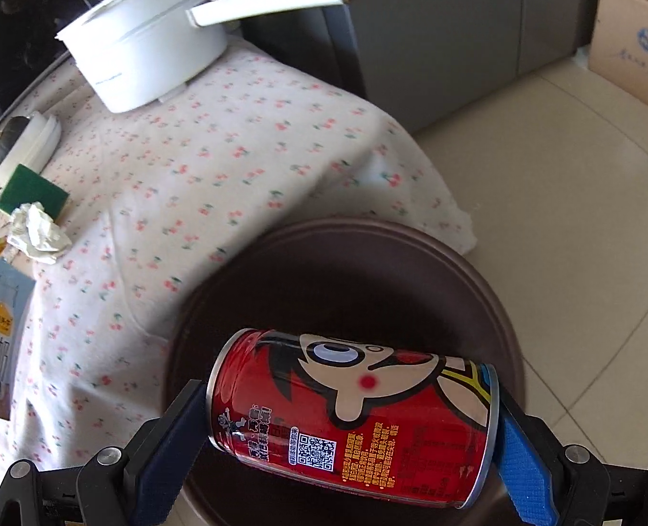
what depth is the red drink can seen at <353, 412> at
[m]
Roughly 0.086 metres from the viewpoint.
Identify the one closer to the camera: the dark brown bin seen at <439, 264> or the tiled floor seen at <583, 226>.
The closer one is the dark brown bin.
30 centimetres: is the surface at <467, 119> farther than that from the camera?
yes
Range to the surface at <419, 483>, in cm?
Estimated at 7.8 centimetres.
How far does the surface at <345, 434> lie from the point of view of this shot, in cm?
I'd say 8.4 centimetres.
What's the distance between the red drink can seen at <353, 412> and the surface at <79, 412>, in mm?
Estimated: 284 millimetres.
